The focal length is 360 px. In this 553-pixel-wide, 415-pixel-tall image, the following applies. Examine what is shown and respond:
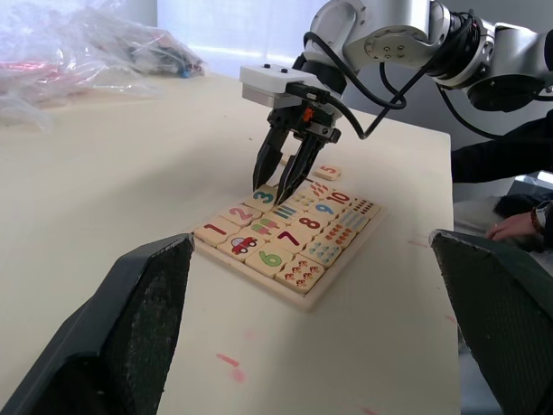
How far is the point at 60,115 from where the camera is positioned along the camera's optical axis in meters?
0.488

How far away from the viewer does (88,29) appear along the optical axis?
2.129ft

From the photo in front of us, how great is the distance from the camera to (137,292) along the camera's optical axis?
0.065 meters

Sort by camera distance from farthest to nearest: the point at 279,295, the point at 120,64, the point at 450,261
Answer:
the point at 120,64, the point at 279,295, the point at 450,261

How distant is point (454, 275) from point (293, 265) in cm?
20.1

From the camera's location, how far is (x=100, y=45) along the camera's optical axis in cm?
66.4

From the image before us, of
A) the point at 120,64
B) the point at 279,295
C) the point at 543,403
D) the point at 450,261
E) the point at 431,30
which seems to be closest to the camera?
the point at 543,403

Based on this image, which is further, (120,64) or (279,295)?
(120,64)

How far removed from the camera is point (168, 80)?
0.755 metres

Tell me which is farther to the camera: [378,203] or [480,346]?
[378,203]

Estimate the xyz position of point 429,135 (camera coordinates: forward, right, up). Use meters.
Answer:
(0.771, 0.336, 0.158)

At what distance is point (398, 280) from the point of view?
0.977 feet

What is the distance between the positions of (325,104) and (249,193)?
0.418ft

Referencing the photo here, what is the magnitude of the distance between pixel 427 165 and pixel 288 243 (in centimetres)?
35.5

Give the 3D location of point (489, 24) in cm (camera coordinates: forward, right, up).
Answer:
(33.5, 20.5, 17.6)

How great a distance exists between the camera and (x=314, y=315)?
0.250 m

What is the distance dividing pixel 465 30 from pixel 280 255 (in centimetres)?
26.4

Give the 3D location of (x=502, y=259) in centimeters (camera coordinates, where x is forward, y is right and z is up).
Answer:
(7.3, 4.7, -1.1)

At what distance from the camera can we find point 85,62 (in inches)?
21.77

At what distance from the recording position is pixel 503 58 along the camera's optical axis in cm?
33.6

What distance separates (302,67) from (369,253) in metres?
0.190

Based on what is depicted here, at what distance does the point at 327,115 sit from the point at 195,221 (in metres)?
0.155
